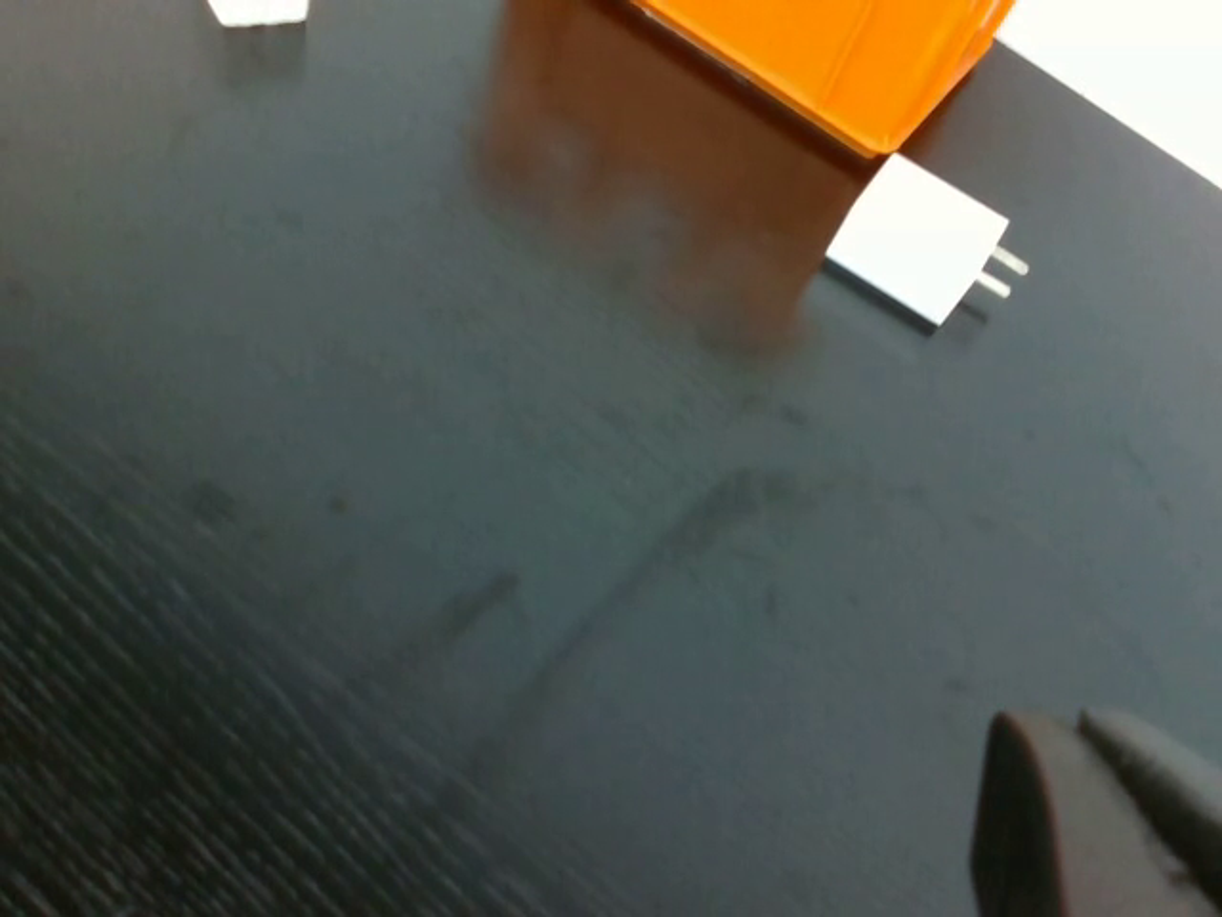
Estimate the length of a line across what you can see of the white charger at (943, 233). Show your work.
Real size ≈ 4.8 cm
Opposite edges: (898, 303), (968, 195)
Apparent size = √((968 - 898)² + (303 - 195)²) = 129 px
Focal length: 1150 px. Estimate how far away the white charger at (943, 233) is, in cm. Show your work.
Distance from the camera = focal length × real size / apparent size = 1150 × 4.8 / 129 = 42.8 cm
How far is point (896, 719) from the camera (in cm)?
34.6
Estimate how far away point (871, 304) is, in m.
0.45
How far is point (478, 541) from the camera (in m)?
0.34
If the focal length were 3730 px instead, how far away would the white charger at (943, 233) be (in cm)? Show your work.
Distance from the camera = focal length × real size / apparent size = 3730 × 4.8 / 129 = 138.8 cm
